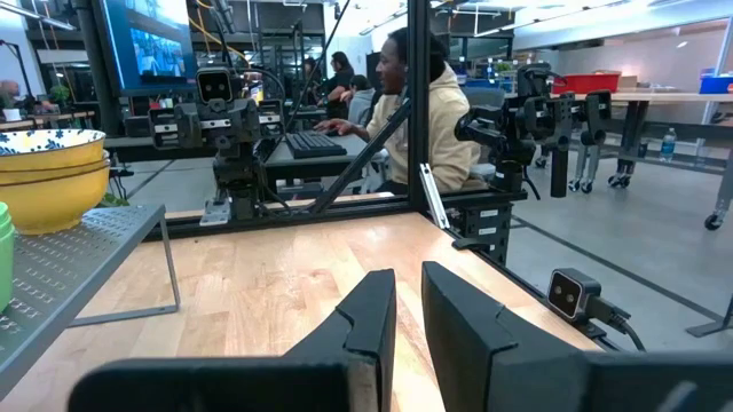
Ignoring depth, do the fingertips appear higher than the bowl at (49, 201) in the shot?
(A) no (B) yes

(A) no

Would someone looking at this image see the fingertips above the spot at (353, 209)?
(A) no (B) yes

(A) no

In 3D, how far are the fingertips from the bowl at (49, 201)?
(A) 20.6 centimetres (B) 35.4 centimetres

(B) 35.4 centimetres

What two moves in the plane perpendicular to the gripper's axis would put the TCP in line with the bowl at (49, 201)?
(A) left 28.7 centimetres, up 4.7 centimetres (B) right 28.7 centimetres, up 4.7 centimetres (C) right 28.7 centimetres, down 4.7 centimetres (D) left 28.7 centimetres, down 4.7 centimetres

(D) left 28.7 centimetres, down 4.7 centimetres

